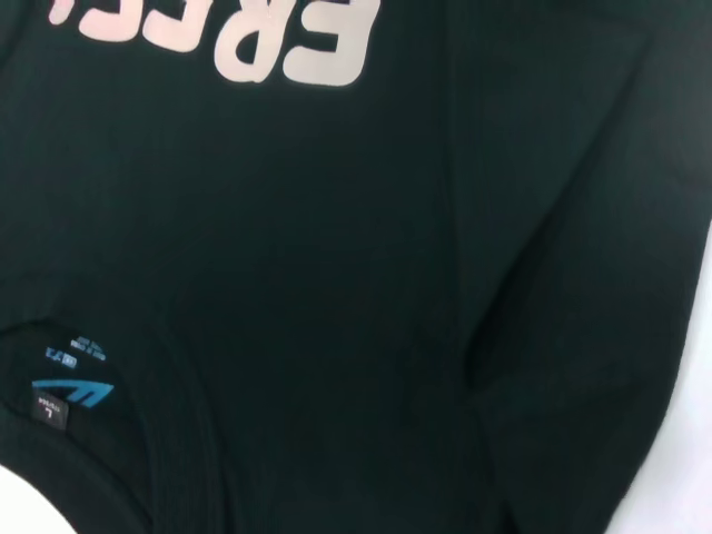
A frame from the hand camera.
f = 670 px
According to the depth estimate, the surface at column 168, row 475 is 25.0 centimeters from the camera.
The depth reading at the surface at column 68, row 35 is 32.4 centimeters.
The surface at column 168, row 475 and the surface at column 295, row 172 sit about 12.2 centimeters from each other.
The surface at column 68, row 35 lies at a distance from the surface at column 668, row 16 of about 26.2 centimeters.
